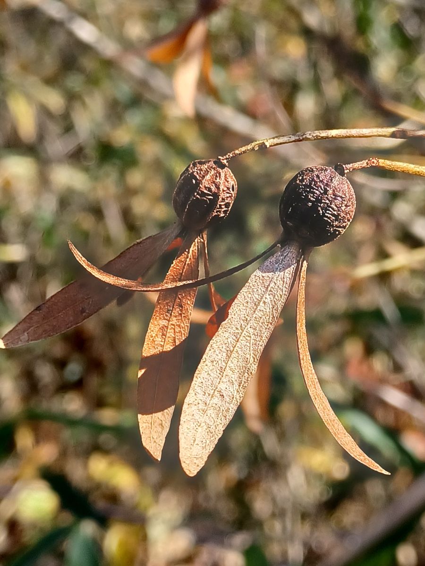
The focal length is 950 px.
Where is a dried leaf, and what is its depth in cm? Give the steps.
Pixel: (233, 357)
Edges: (182, 466), (291, 243)
Size in pixels = sqrt((291 - 182)^2 + (466 - 243)^2) = 248 px
True size: about 4.8 cm
Depth = focal length * true size / size in pixels = 950 * 4.8 / 248 = 18.4 cm
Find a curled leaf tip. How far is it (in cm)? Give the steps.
Pixel: (317, 388)
Edges: (303, 261), (381, 473)
Size in pixels = sqrt((381 - 303)^2 + (473 - 261)^2) = 226 px
True size: about 4.4 cm
Depth = focal length * true size / size in pixels = 950 * 4.4 / 226 = 18.5 cm
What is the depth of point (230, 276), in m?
0.217
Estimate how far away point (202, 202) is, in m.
0.204
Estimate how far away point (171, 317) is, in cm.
19.2
